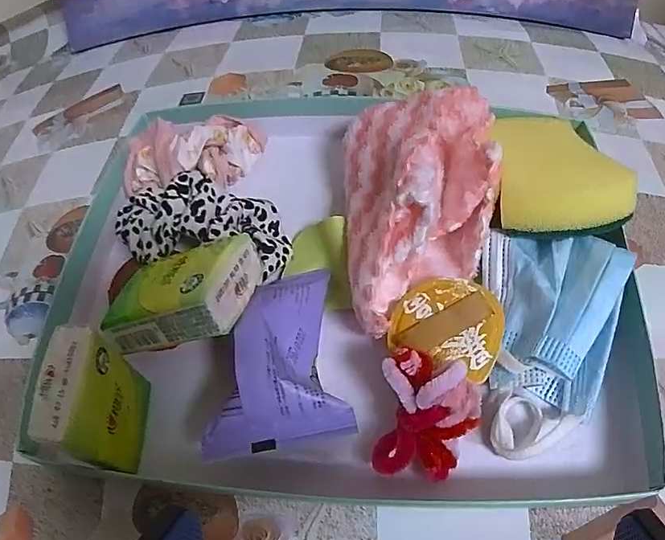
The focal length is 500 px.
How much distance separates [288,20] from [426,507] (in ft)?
1.409

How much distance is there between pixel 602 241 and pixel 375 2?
0.337 m

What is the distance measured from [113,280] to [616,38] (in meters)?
0.488

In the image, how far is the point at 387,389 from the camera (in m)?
0.217

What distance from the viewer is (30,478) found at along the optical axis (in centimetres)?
20.9

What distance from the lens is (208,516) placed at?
0.634 feet

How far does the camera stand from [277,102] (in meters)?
0.304

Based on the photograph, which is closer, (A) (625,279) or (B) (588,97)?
(A) (625,279)

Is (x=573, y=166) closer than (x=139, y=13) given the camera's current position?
Yes

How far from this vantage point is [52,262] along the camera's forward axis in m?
0.289

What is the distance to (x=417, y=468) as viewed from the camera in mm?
195

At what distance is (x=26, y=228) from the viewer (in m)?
0.312

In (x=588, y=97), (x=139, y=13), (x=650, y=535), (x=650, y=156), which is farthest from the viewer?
(x=139, y=13)

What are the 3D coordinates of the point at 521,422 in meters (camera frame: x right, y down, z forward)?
(0.083, 0.066, 0.198)

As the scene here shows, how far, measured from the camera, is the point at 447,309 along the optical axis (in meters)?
0.208

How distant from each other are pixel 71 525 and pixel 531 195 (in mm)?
271

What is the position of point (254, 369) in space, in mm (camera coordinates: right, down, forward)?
(-30, 37, 183)

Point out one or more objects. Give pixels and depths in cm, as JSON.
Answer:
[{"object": "pink towel", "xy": [420, 193], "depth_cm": 20.0}, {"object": "teal-rimmed tray", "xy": [650, 410], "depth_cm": 17.6}, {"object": "purple packet", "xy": [283, 370], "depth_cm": 18.9}, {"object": "red-pink bow", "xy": [428, 410], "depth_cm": 18.2}]
